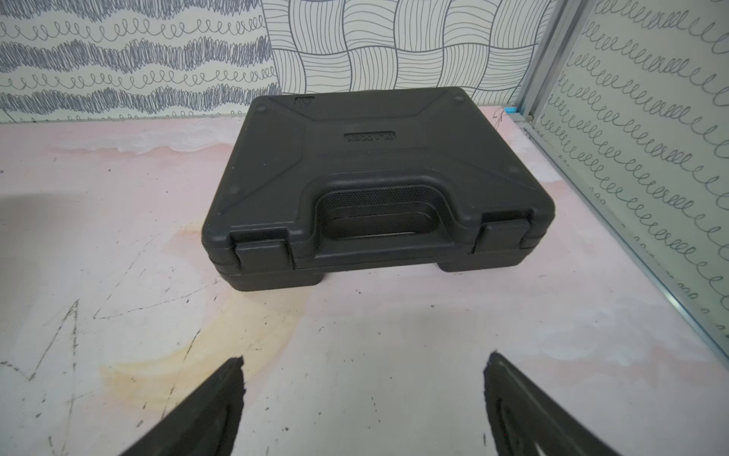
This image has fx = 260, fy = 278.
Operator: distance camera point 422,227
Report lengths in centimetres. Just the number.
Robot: 19.7
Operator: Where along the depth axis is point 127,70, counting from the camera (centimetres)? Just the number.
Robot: 35.4
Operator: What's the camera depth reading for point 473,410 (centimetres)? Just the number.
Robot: 14.9
